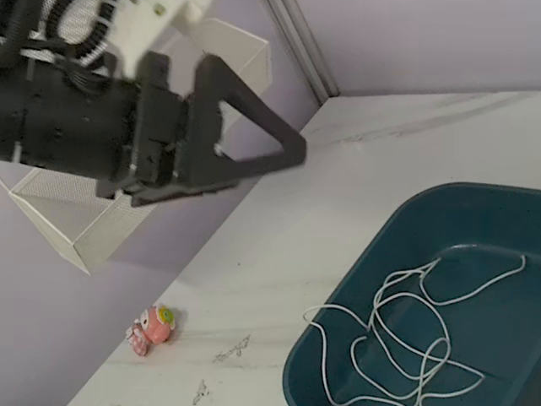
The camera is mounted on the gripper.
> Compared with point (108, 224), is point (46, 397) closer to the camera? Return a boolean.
false
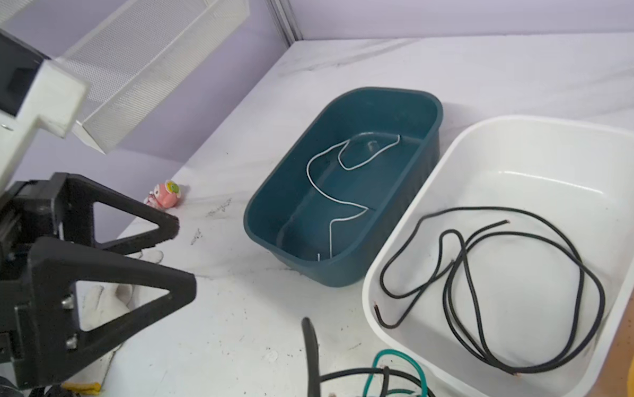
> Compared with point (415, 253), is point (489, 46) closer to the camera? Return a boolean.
false
